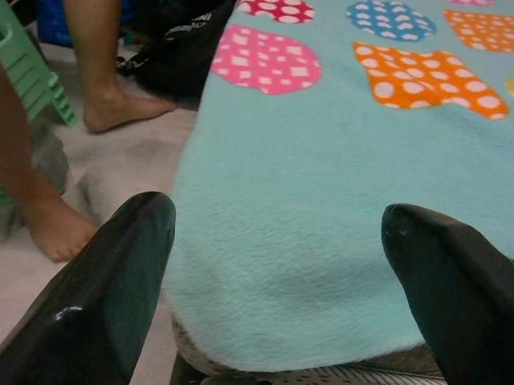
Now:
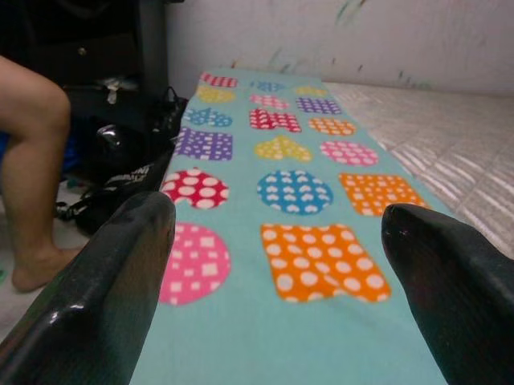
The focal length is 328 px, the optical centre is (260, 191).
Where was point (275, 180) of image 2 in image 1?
[367, 8]
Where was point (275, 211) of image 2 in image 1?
[368, 34]
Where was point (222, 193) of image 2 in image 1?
[306, 13]
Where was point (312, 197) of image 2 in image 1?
[411, 26]
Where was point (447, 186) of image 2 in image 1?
out of view
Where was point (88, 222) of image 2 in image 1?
[148, 75]
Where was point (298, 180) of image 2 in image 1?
[393, 11]
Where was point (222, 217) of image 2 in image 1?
[309, 32]
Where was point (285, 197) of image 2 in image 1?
[379, 24]
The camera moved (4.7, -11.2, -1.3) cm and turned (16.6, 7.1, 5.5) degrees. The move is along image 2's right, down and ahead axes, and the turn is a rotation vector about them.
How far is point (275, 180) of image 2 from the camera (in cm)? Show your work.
Same point in image 1: (367, 8)
Lens distortion: small
Without the rotation = (367, 8) rotated by (-16.6, -7.1, -5.5) degrees = (303, 115)
Disparity in y = 115 − 180 = -65 px
Pixels from centre = 115 − 191 = -76 px
Depth = (focal length × move down − pixels from centre × move ahead) ÷ disparity = (328 × (-11.2) − (-76) × (-1.3)) ÷ (-65) = (-3673.6 − 98.8) ÷ (-65) = -3772.4 ÷ (-65) = 58.0 cm
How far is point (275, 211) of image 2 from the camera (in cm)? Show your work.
Same point in image 1: (368, 34)
Lens distortion: small
Without the rotation = (368, 34) rotated by (-16.6, -7.1, -5.5) degrees = (308, 135)
Disparity in y = 135 − 211 = -76 px
Pixels from centre = 135 − 191 = -56 px
Depth = (focal length × move down − pixels from centre × move ahead) ÷ disparity = (328 × (-11.2) − (-56) × (-1.3)) ÷ (-76) = (-3673.6 − 72.8) ÷ (-76) = -3746.4 ÷ (-76) = 49.3 cm
